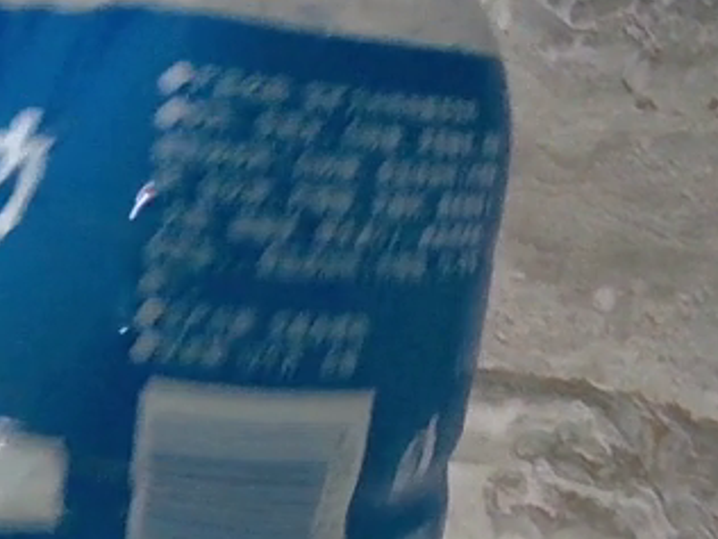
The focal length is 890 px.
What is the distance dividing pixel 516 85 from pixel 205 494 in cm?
40.3

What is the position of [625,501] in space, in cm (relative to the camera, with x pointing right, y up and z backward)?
(10.5, -9.2, -35.1)

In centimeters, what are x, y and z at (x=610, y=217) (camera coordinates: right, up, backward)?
(10.5, 2.1, -38.9)

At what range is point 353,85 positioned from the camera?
0.077 metres

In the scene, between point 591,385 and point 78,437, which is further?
point 591,385

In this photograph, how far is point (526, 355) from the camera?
413 millimetres

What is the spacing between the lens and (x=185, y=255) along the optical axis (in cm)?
7.4

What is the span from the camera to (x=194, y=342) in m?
0.075

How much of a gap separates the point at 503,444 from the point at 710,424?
10.7 centimetres

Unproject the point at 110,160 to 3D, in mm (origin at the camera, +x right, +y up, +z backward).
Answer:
(-21, 9, -74)

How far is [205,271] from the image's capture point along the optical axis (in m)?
0.074

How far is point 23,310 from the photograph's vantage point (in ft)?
0.253

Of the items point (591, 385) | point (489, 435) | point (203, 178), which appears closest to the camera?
point (203, 178)

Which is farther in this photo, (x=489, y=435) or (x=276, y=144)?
(x=489, y=435)

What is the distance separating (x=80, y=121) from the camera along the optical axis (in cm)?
7.4

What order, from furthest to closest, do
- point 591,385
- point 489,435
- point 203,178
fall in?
1. point 489,435
2. point 591,385
3. point 203,178

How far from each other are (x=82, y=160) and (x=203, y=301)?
0.051ft

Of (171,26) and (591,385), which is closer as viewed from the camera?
(171,26)

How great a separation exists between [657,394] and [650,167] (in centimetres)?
9.4

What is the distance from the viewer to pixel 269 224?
7.5 cm

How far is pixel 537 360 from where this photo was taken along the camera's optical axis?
407 mm

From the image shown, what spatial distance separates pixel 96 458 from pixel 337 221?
3.0 cm
